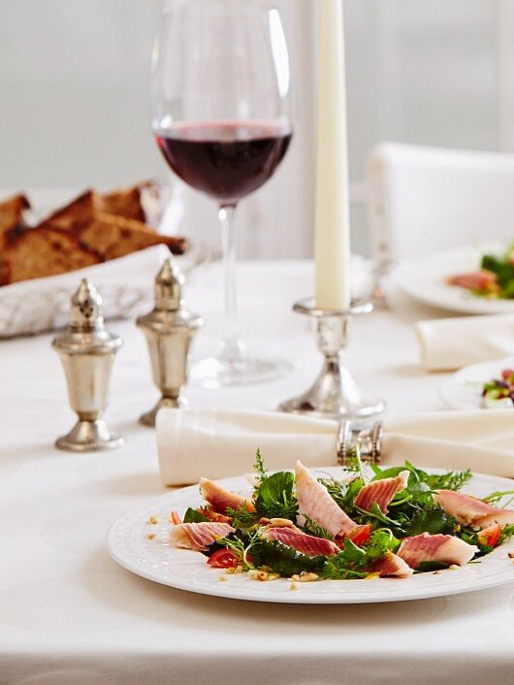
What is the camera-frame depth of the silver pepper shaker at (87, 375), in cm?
164.1
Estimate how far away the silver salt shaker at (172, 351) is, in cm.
170.1
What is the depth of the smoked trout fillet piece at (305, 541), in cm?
138.9
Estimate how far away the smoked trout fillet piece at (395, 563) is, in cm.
137.7
